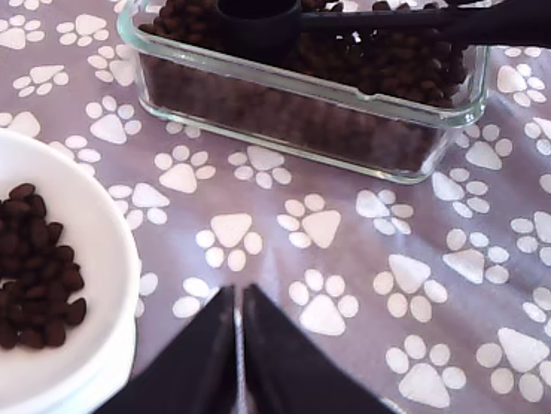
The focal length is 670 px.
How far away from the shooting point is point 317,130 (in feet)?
1.132

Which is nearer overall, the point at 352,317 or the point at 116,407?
the point at 116,407

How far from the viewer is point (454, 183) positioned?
0.371 metres

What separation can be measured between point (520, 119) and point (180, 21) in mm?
206

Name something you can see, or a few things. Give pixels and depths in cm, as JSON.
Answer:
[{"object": "black spoon", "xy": [258, 17], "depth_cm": 36.8}, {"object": "cat food", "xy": [384, 63], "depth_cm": 36.2}]

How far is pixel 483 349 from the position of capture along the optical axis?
31.3cm

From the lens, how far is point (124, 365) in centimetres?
28.1

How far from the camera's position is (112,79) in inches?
15.17

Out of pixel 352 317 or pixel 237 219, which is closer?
pixel 352 317

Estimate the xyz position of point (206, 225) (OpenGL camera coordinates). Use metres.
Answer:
(-0.034, -0.009, -0.333)

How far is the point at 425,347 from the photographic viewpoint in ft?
1.017

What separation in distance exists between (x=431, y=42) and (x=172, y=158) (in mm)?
153

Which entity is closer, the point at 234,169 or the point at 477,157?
the point at 234,169

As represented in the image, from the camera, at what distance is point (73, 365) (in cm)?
22.5

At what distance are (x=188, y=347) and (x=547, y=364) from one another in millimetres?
249

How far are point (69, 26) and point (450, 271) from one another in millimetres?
270

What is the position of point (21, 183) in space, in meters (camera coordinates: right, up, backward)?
(-0.107, 0.010, -0.277)

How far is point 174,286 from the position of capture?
307mm
